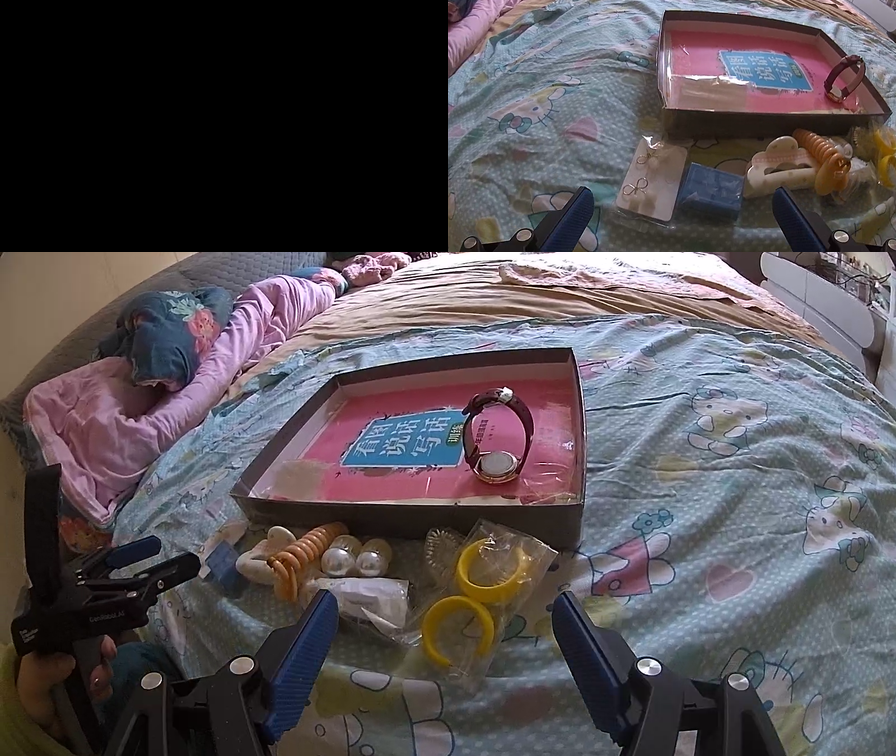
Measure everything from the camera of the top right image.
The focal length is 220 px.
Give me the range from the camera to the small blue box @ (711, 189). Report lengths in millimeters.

roughly 144 mm

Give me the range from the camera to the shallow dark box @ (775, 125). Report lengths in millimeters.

roughly 189 mm

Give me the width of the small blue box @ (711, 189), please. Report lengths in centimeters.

roughly 4.3 cm

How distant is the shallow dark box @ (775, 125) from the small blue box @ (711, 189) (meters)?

roughly 0.091 m

